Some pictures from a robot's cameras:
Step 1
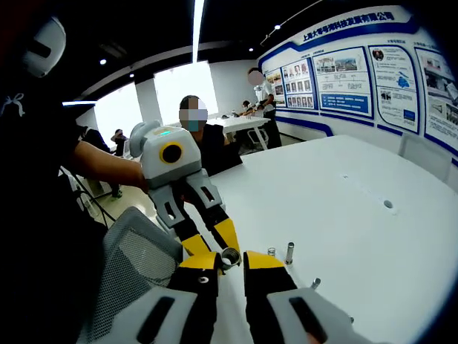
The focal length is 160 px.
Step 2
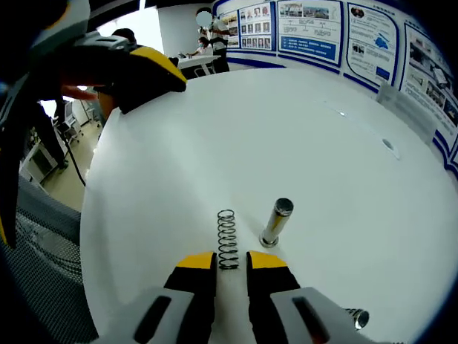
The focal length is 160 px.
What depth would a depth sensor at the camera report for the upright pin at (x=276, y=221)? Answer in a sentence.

The camera is 0.090 meters from the upright pin at (x=276, y=221).

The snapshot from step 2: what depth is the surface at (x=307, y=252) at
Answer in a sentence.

I'd estimate 0.113 meters.

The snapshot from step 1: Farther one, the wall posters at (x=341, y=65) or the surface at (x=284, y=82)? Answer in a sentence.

I think the surface at (x=284, y=82).

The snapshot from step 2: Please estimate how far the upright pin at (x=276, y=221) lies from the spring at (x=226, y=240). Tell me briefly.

Around 0.057 meters, point to point.

